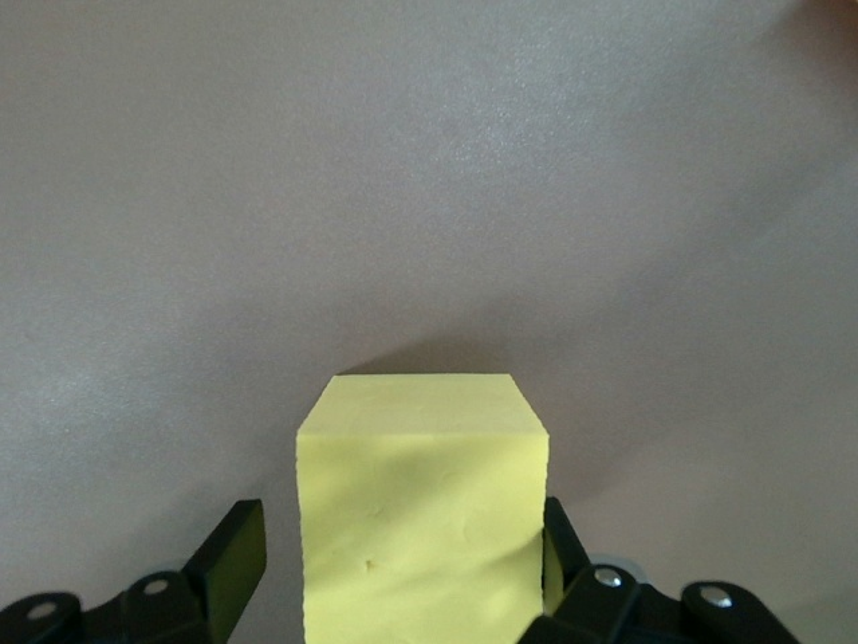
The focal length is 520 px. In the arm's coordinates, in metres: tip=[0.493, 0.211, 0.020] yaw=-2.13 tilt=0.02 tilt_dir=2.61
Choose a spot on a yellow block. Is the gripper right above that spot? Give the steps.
Yellow block: pixel (421, 518)
Going straight down, the gripper lands at: (397, 513)
Offset right in the picture: about 0.007 m
Offset up in the picture: about 0.016 m
Picture right, in the arm's axes = (cos(yaw), sin(yaw)) = (cos(-2.13), sin(-2.13)) = (-0.531, -0.848)
Picture up, in the arm's axes = (-sin(yaw), cos(yaw)) = (0.848, -0.531)
Move = offset right * picture right + offset up * picture up = 0.007 * (-0.531, -0.848) + 0.016 * (0.848, -0.531) = (0.010, -0.014) m
New position = tip + move = (0.493, 0.211) + (0.010, -0.014) = (0.503, 0.197) m
Distance to move = sqrt(0.010^2 + (-0.014)^2) = 0.017 m
Lined up (within 0.02 m)? 0.017 < 0.02, so yes
